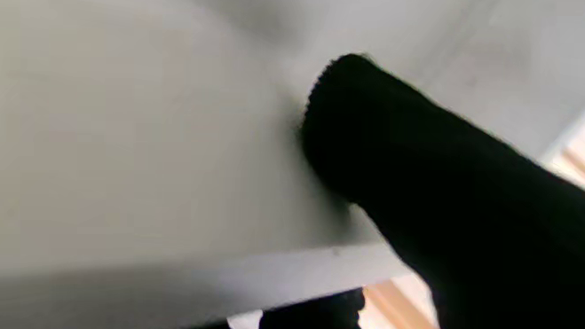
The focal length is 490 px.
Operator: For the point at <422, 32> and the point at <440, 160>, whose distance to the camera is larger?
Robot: point at <422, 32>
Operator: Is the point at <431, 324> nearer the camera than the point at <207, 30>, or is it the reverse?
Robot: point at <207, 30>
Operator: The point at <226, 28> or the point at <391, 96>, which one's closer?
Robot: point at <391, 96>
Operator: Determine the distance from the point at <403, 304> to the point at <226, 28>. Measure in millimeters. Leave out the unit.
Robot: 345
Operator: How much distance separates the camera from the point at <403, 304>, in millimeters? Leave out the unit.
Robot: 403
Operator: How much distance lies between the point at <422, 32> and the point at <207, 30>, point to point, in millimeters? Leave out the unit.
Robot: 86
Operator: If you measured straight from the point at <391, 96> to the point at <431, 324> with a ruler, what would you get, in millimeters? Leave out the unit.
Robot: 344
